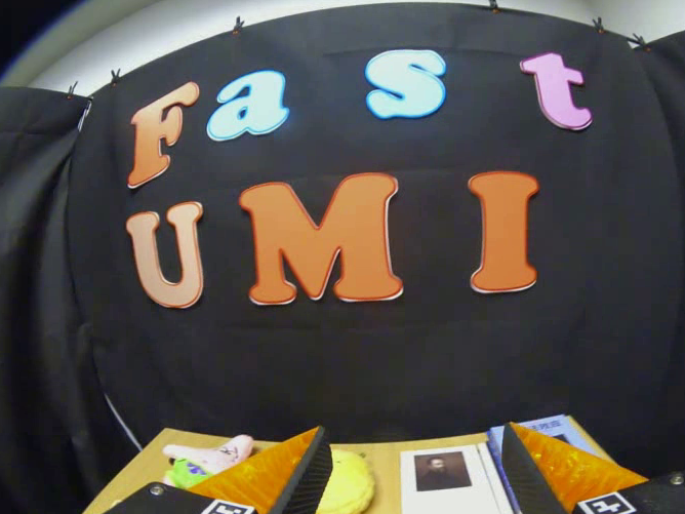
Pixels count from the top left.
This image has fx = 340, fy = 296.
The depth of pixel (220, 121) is 812 mm.
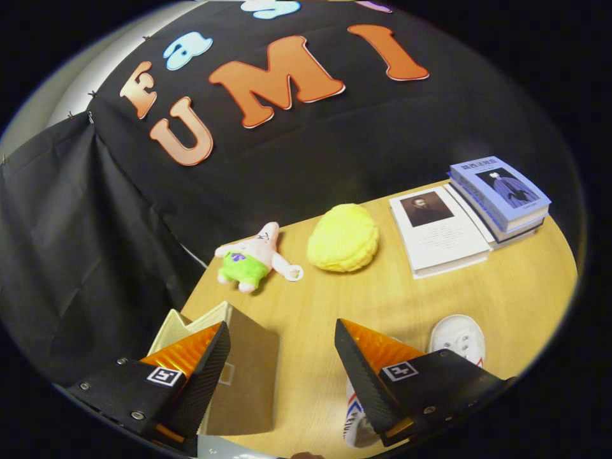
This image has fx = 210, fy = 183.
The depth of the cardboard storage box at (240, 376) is 208 mm.
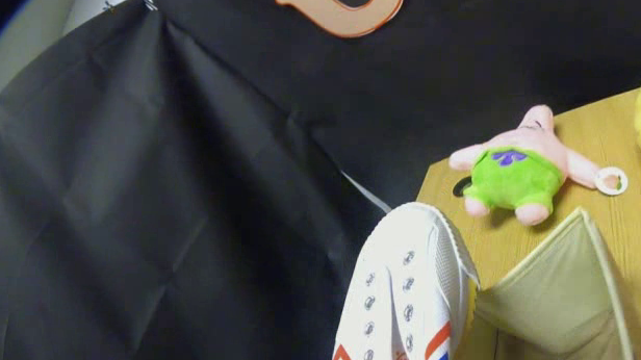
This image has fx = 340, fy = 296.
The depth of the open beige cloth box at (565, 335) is 206 mm.
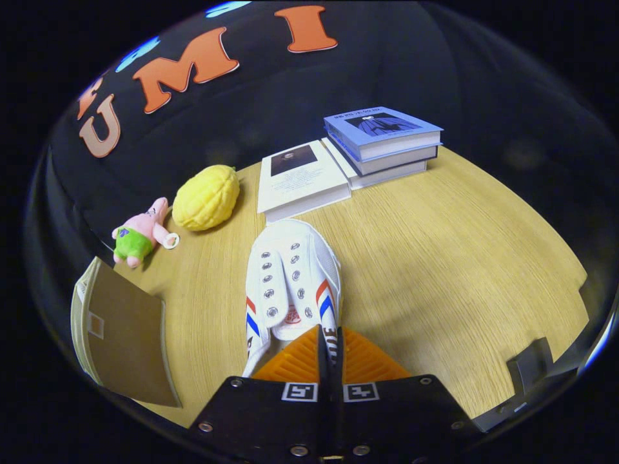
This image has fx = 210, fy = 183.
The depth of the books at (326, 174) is 376 mm.
